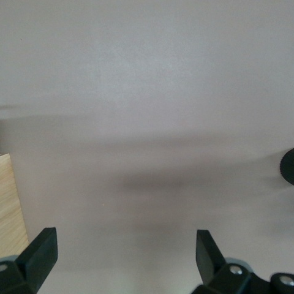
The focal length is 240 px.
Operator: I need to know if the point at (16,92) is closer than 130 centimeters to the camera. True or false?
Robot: True.
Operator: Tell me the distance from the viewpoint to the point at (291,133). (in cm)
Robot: 55 centimeters.
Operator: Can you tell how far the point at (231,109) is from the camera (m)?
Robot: 0.54 meters.
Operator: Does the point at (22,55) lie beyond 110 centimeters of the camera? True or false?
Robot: False.
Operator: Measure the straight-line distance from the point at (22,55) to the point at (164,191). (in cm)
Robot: 45 centimeters.
